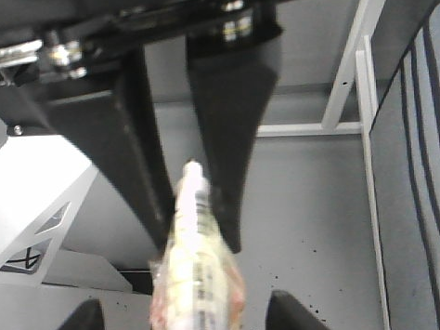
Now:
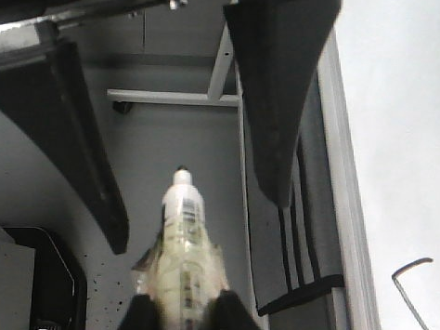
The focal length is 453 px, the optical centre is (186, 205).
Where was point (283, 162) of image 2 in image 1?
moved
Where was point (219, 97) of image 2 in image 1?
[335, 125]
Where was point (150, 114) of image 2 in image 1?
[261, 148]
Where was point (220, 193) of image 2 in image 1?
[341, 231]
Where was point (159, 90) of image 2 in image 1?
[270, 122]
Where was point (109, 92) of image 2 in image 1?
hidden
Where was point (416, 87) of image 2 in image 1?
out of view
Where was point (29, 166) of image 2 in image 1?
hidden
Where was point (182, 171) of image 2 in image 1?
moved
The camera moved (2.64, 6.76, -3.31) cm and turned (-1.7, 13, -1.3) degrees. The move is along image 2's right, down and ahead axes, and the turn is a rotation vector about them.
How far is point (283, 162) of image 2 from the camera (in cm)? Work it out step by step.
In image 1: it moved, so can't triangulate
Depth: about 14.4 cm
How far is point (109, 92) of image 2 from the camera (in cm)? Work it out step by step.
In image 1: hidden, so can't triangulate
Depth: about 130.9 cm
